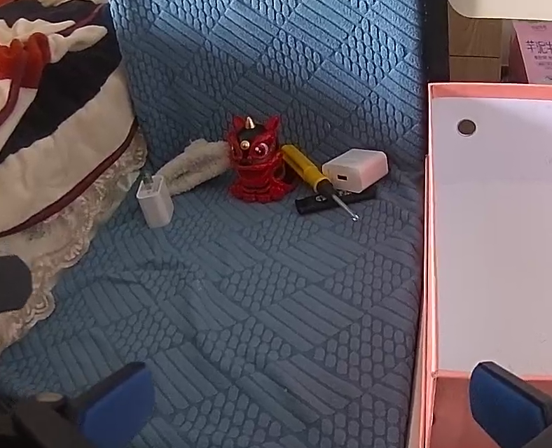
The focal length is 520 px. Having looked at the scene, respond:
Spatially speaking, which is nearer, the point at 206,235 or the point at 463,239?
the point at 463,239

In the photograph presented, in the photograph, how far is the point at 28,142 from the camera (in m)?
0.495

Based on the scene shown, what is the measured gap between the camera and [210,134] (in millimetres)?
633

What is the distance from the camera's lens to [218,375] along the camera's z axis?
39.7cm

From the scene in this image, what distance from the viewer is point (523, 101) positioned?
0.464m

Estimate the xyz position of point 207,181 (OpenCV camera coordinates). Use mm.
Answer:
(-83, -52, 633)

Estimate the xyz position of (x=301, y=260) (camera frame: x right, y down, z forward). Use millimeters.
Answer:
(24, 34, 495)

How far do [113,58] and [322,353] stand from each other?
1.486ft

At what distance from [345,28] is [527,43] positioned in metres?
1.005

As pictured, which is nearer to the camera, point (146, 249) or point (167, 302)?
point (167, 302)

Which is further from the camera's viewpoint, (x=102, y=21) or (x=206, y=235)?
(x=102, y=21)

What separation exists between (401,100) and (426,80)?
1.39 inches

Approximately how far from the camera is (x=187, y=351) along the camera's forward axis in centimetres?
42.7

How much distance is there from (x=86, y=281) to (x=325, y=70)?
33.6 cm

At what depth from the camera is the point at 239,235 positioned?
0.540 metres

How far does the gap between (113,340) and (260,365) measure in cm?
14.3

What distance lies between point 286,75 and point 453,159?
0.666 ft

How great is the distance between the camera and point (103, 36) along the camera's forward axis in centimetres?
62.8

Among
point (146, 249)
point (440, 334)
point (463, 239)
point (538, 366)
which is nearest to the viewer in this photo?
point (538, 366)

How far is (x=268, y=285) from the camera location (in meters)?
0.474

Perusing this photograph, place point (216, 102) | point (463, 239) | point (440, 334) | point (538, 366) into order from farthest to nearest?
point (216, 102), point (463, 239), point (440, 334), point (538, 366)

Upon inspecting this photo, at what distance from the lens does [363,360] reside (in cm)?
38.9

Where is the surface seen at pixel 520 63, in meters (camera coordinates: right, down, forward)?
(0.658, -0.445, 1.262)
